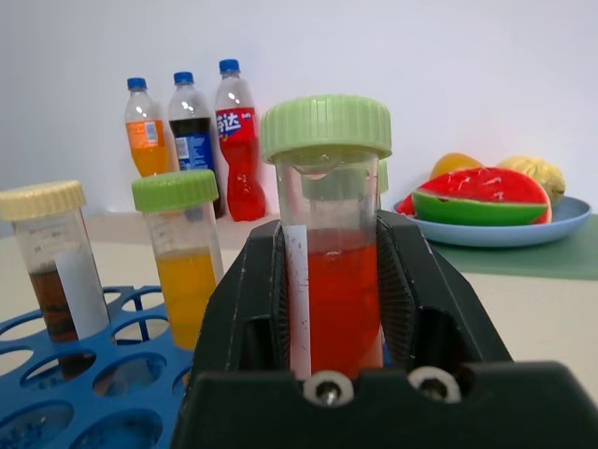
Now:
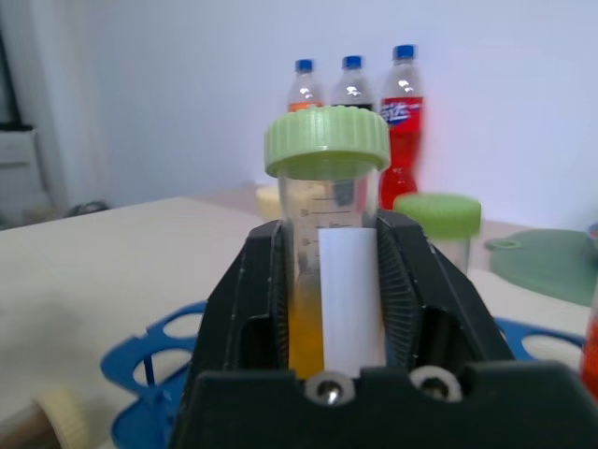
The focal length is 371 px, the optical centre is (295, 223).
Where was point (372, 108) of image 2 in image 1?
[209, 121]
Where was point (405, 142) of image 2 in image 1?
[244, 150]
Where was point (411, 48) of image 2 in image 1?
[235, 62]
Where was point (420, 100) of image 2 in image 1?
[251, 110]
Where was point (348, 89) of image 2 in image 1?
[183, 104]
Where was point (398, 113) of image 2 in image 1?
[232, 123]
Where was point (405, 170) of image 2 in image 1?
[248, 178]
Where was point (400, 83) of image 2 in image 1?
[230, 95]
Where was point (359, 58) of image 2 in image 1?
[189, 74]
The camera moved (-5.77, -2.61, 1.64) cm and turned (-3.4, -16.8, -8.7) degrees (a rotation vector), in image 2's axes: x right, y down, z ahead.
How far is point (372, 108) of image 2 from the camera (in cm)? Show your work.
In image 1: (209, 121)
Lens distortion: small
Corrected for the turn = (209, 121) rotated by (3.4, 16.8, 8.7) degrees = (336, 95)
Disparity in x = 336 − 372 = -36 px
Pixels from centre = 336 − 295 = 41 px
Depth = (focal length × move right − pixels from centre × move ahead) ÷ disparity = (371 × (-5.77) − 41 × 1.64) ÷ (-36) = (-2140.67 − 67.24) ÷ (-36) = -2207.91 ÷ (-36) = 61.3 cm
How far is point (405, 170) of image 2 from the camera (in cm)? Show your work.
In image 1: (248, 178)
Lens distortion: small
Corrected for the turn = (248, 178) rotated by (3.4, 16.8, 8.7) degrees = (367, 157)
Disparity in x = 367 − 405 = -38 px
Pixels from centre = 367 − 295 = 72 px
Depth = (focal length × move right − pixels from centre × move ahead) ÷ disparity = (371 × (-5.77) − 72 × 1.64) ÷ (-38) = (-2140.67 − 118.08) ÷ (-38) = -2258.75 ÷ (-38) = 59.4 cm
